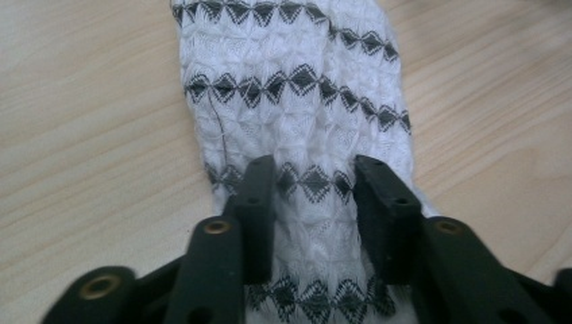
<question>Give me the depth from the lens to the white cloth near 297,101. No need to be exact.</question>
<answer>approximately 0.10 m</answer>
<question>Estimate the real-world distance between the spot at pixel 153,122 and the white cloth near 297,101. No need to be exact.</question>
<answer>approximately 0.07 m</answer>
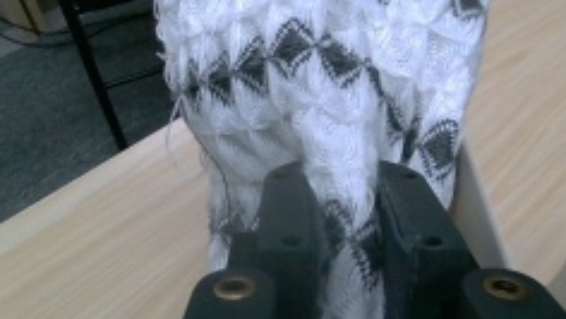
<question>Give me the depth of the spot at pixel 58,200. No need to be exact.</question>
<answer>approximately 0.30 m</answer>
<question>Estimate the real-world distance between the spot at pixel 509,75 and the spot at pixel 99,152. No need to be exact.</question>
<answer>approximately 0.94 m</answer>
